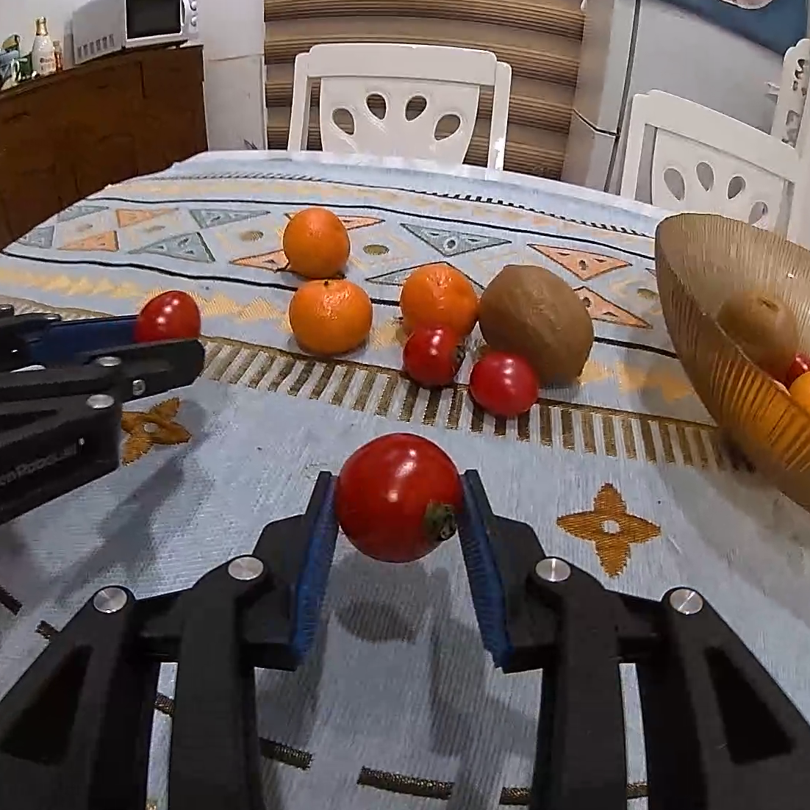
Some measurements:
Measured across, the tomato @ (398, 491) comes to 3.2 cm.
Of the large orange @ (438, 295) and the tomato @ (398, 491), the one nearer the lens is the tomato.
